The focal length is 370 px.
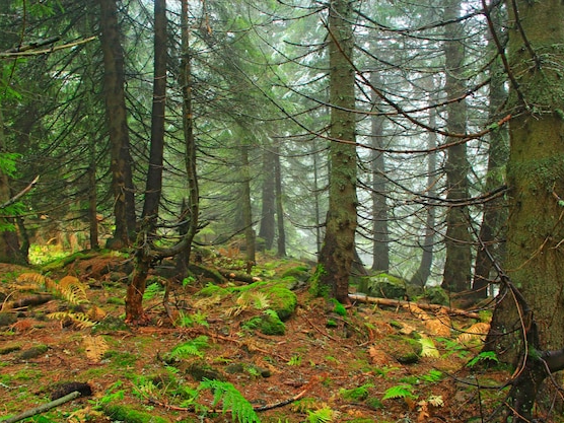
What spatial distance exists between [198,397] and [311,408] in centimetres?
103

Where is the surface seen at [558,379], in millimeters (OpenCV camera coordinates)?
(2328, 1418, 3090)

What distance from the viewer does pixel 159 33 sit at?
30.5 ft

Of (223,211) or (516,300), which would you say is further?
(223,211)

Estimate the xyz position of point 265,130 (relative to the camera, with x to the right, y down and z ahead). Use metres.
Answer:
(-0.55, -2.67, 12.14)

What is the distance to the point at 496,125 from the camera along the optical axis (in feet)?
9.12

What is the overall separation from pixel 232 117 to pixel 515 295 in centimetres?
894

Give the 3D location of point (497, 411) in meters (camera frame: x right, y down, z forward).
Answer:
(1.48, 1.37, 2.52)

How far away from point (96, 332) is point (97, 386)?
1372 mm

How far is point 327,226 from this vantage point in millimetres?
6933

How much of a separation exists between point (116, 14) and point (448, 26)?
32.6 ft

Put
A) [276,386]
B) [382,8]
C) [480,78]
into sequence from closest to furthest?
[276,386] < [480,78] < [382,8]

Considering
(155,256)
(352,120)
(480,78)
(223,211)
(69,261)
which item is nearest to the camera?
(155,256)

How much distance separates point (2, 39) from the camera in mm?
9478

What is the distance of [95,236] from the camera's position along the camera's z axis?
9.86m

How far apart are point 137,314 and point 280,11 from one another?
612 inches

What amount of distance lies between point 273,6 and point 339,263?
801 centimetres

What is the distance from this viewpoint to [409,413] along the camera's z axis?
11.2 feet

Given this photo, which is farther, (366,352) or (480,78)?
(480,78)

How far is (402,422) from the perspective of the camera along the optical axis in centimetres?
325

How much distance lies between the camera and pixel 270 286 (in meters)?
7.28

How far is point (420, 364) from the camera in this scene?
4993 mm

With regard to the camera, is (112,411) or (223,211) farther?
(223,211)
